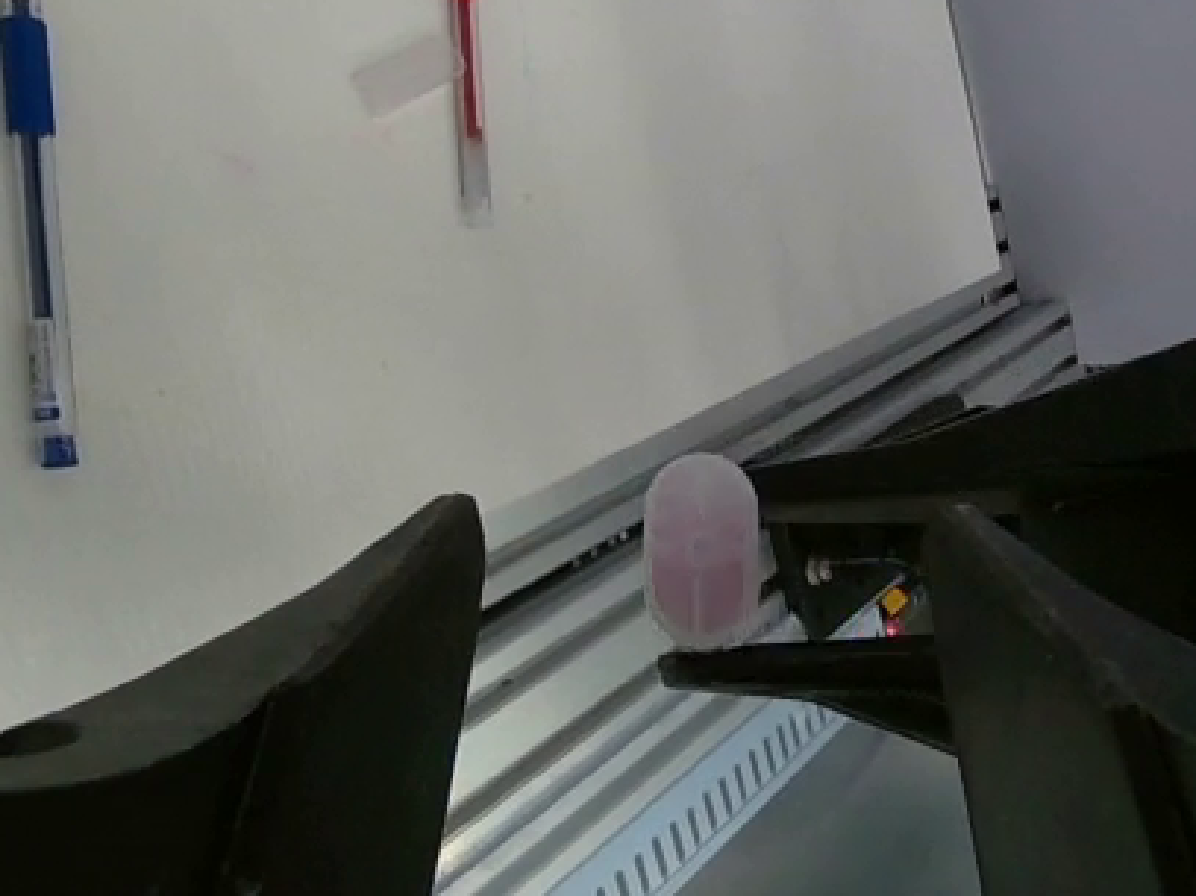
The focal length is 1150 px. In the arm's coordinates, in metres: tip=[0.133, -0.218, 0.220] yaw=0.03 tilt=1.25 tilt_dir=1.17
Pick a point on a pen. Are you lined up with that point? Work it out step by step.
Pen: at (22, 27)
Going straight down, the gripper lands at: (26, 546)
Offset right in the image ≈ -0.018 m
Offset up in the image ≈ 0.128 m
Image right, in the arm's axes = (cos(yaw), sin(yaw)) = (cos(0.03), sin(0.03)) = (1.000, 0.030)
Image up, in the arm's axes = (-sin(yaw), cos(yaw)) = (-0.030, 1.000)
Move = offset right × image right + offset up × image up = -0.018 × (1.000, 0.030) + 0.128 × (-0.030, 1.000) = (-0.022, 0.127) m
Target = tip + move = (0.133, -0.218) + (-0.022, 0.127) = (0.111, -0.091) m
Length of the move = √((-0.022)² + 0.127²) = 0.129 m
Lined up (within 0.02 m)? 0.129 ≥ 0.02, so no
